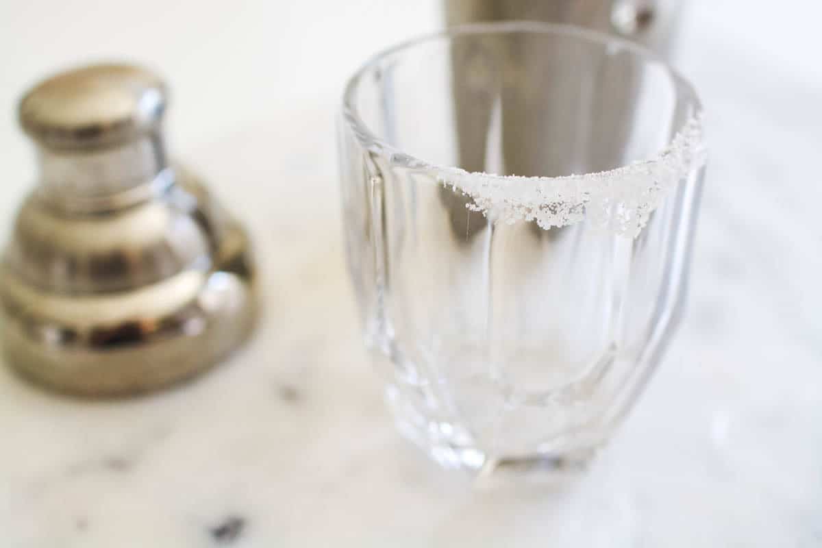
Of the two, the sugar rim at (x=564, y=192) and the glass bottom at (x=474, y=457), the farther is the glass bottom.
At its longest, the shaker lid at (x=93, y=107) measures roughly 3.6 centimetres.
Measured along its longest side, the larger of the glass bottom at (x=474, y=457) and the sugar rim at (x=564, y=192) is the sugar rim.
